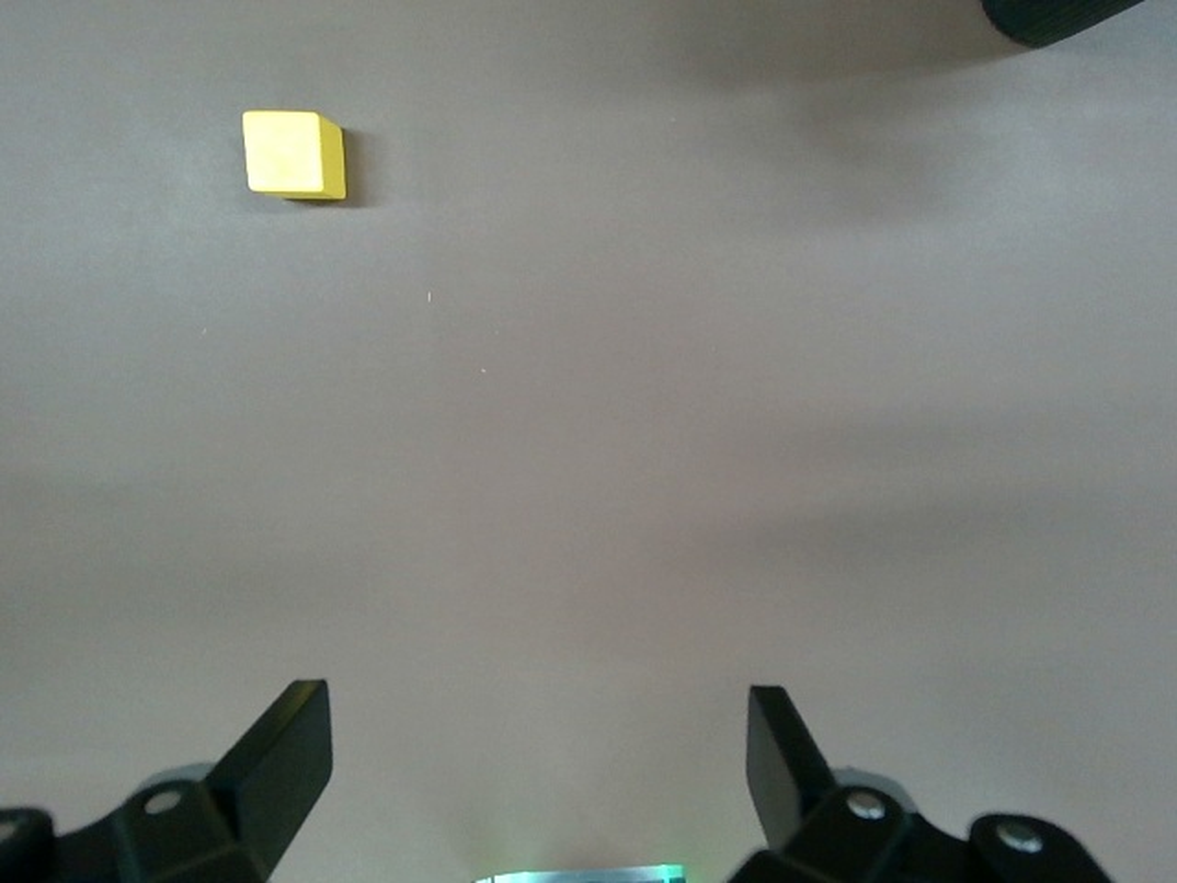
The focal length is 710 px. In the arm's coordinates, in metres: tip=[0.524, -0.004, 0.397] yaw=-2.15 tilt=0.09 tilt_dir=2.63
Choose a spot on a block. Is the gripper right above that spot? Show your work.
Block: at (295, 155)
Spot straight below the gripper: (571, 419)
Offset right in the image ≈ -0.176 m
Offset up in the image ≈ 0.186 m
Image right, in the arm's axes = (cos(yaw), sin(yaw)) = (cos(-2.15), sin(-2.15)) = (-0.547, -0.837)
Image up, in the arm's axes = (-sin(yaw), cos(yaw)) = (0.837, -0.547)
Move = offset right * image right + offset up * image up = -0.176 * (-0.547, -0.837) + 0.186 * (0.837, -0.547) = (0.252, 0.046) m
Target = tip + move = (0.524, -0.004) + (0.252, 0.046) = (0.776, 0.042) m
Length of the move = sqrt(0.252^2 + 0.046^2) = 0.256 m
Lined up (within 0.02 m)? 0.256 >= 0.02, so no
